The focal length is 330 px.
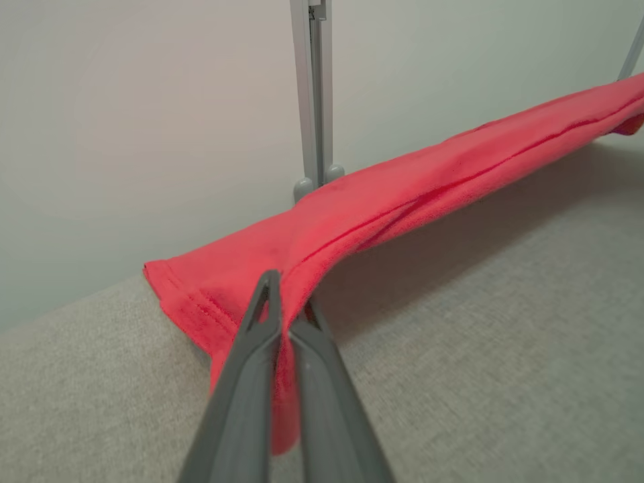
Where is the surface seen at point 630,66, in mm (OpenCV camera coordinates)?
(853, -483, 943)

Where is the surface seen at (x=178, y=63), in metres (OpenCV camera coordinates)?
(-0.173, -0.217, 0.382)

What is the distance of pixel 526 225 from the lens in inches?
9.19

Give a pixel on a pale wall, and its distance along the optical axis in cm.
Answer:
(62,134), 35.2 cm

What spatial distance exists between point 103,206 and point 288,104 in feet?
0.977

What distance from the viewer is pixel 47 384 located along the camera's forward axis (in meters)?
0.165

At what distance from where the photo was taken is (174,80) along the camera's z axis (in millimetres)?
388

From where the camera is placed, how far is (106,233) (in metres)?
0.437

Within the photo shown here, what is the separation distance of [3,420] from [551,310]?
280 mm

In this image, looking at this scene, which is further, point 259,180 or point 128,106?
point 259,180

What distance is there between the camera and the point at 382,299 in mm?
189

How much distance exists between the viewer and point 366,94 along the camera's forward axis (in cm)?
57.3

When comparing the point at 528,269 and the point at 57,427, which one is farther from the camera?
the point at 528,269

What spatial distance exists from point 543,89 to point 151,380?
0.991m

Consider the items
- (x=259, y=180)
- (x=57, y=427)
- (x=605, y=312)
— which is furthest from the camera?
(x=259, y=180)

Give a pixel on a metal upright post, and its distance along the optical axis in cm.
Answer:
[314, 100], 52.0 cm

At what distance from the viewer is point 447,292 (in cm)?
19.1

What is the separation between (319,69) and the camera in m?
0.501

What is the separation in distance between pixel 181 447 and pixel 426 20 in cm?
65.8
